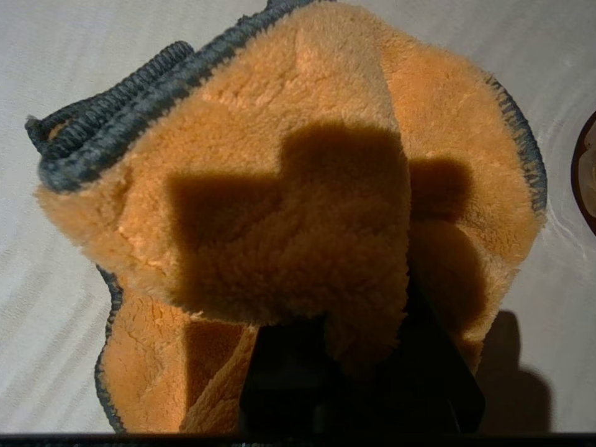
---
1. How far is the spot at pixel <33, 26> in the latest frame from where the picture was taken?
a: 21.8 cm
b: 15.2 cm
b: 15.2 cm
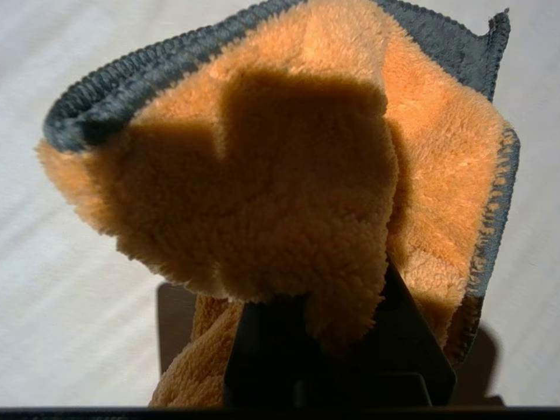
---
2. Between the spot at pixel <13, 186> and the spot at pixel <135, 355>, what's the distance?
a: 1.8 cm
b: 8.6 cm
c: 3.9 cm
b: 8.6 cm
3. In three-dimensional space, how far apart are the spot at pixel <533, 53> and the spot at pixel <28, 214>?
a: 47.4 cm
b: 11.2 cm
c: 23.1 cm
c: 23.1 cm
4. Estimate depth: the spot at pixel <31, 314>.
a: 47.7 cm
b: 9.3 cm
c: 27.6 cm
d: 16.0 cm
d: 16.0 cm
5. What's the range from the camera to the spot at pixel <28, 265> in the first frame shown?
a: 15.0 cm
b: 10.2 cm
a: 15.0 cm
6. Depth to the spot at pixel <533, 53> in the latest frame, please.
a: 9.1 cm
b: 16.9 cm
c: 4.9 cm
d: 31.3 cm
b: 16.9 cm
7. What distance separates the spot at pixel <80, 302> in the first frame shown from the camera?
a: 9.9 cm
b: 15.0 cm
b: 15.0 cm
